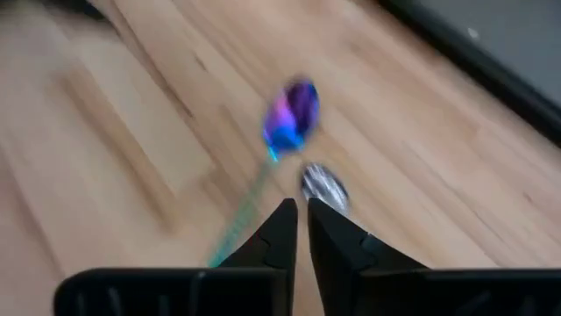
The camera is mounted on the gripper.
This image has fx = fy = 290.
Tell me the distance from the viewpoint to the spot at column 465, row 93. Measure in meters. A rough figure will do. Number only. 0.28
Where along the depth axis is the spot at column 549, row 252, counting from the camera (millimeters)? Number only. 222
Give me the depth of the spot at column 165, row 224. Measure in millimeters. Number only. 220
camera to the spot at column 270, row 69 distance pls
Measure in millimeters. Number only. 284
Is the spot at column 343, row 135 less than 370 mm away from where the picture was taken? yes
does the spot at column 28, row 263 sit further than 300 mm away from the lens no
